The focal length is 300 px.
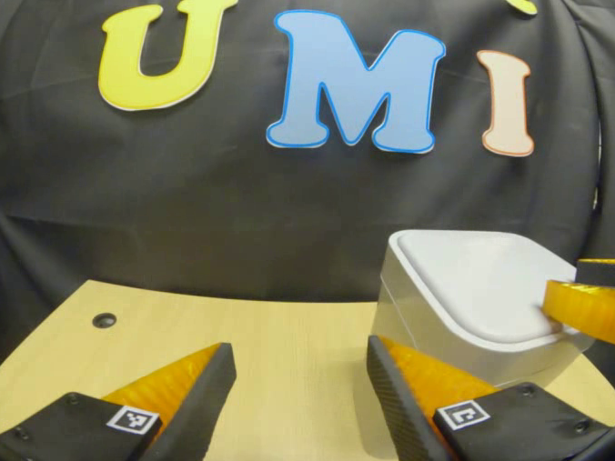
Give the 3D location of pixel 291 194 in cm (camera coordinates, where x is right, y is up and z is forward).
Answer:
(-3.2, 8.5, 59.1)

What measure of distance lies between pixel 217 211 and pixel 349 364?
17.45 inches

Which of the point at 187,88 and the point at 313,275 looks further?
the point at 313,275

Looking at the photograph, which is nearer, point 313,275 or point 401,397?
point 401,397

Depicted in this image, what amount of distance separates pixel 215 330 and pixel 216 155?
0.41 m

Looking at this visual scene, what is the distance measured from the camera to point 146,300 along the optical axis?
2.033 feet

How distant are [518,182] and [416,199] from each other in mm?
333

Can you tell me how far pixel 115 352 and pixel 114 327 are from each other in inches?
3.31

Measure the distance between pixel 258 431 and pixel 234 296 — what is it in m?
0.38

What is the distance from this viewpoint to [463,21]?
44.6 cm

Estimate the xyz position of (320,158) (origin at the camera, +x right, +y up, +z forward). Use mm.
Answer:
(27, 164, 569)

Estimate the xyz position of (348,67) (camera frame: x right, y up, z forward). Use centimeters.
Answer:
(8.6, 36.3, 48.8)

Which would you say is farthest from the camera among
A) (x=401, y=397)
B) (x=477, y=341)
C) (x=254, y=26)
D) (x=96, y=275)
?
(x=96, y=275)

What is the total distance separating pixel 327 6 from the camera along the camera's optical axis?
43.0 cm

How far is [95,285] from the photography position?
24.75 inches

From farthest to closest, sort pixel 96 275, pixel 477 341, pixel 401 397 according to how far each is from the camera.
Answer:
pixel 96 275 → pixel 477 341 → pixel 401 397

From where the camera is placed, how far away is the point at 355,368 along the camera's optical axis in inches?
19.80

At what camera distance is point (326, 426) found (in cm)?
37.7

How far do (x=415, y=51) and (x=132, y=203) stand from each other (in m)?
0.72

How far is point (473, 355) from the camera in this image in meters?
0.16

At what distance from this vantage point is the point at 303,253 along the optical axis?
649 mm

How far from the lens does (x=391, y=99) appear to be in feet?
1.71
